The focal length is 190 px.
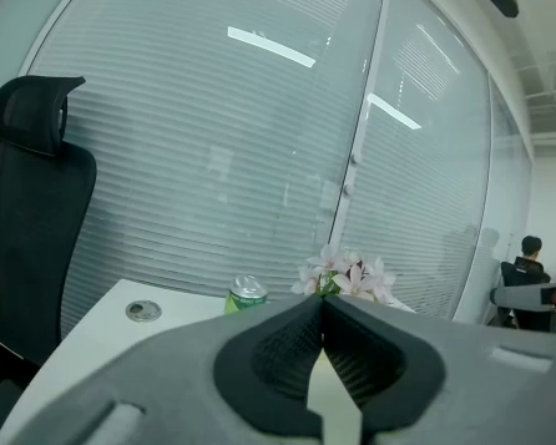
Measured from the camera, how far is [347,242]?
54.5 cm

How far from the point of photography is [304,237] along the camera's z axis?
0.516m

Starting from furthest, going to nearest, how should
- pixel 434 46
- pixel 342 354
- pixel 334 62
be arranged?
pixel 434 46 > pixel 334 62 > pixel 342 354

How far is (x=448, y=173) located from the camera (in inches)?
23.68

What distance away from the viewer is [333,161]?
493mm

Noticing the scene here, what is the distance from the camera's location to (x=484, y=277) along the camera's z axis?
35.16 inches

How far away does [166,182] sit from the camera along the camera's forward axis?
42.7 centimetres

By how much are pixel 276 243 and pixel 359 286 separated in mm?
280

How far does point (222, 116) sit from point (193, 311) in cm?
43.1

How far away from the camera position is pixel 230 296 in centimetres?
28.8

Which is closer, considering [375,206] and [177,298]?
[177,298]

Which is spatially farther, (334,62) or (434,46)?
(434,46)

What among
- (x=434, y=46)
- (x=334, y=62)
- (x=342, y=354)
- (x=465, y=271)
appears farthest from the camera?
(x=465, y=271)

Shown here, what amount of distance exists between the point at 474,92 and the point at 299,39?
113.2 cm

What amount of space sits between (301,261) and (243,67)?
540 millimetres

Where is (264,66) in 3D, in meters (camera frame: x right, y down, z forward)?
(-0.055, -0.402, 0.408)

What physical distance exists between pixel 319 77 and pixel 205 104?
31.8 centimetres

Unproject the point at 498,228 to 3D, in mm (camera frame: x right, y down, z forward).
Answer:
(1690, 97, 851)

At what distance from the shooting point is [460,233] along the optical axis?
697mm

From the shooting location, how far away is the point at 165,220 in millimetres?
442

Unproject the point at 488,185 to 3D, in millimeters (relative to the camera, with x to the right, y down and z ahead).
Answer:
(1315, -218, 715)

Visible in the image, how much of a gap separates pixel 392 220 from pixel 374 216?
8.5 centimetres
